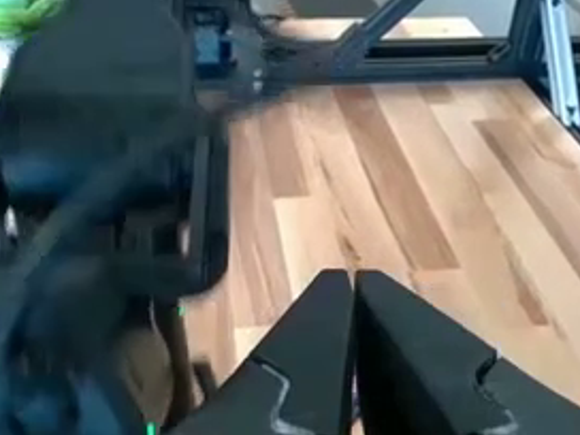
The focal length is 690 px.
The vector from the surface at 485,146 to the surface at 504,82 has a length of 15 cm.
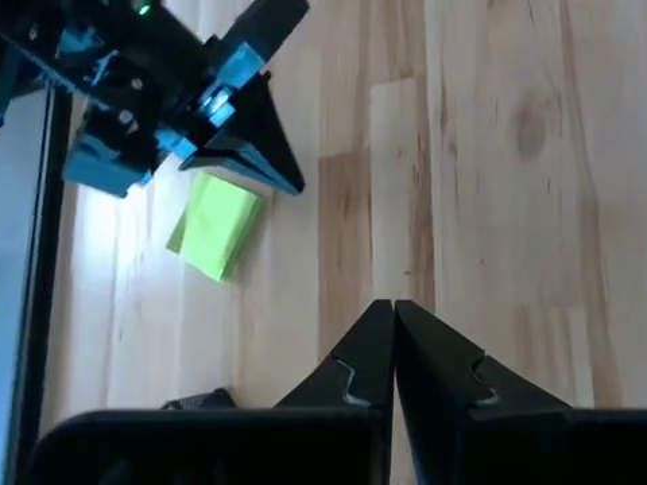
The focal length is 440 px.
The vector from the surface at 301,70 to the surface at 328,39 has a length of 3 cm.
